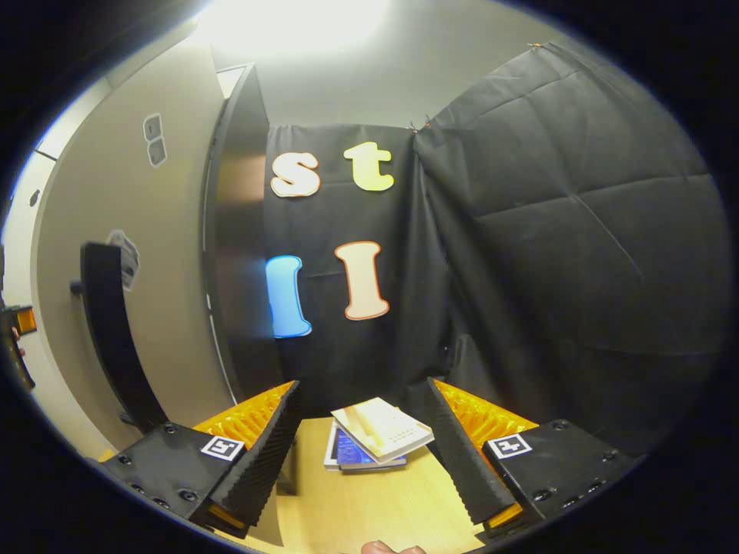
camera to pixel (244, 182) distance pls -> 38.7 centimetres
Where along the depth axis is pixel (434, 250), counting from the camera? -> 87.7 centimetres
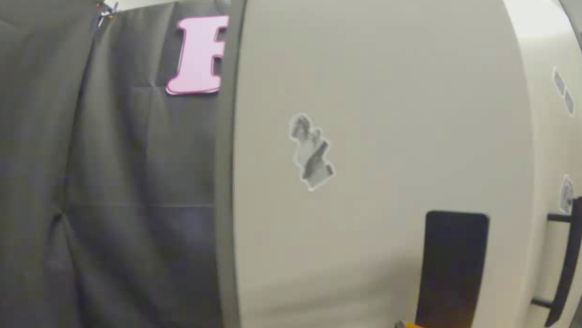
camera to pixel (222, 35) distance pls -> 95.4 centimetres
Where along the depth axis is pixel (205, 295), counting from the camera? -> 81.6 centimetres
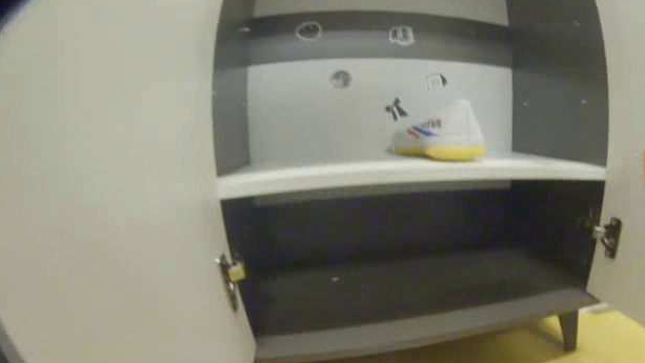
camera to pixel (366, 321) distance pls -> 36.2 centimetres
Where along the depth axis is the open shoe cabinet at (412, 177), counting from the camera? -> 29.5 centimetres
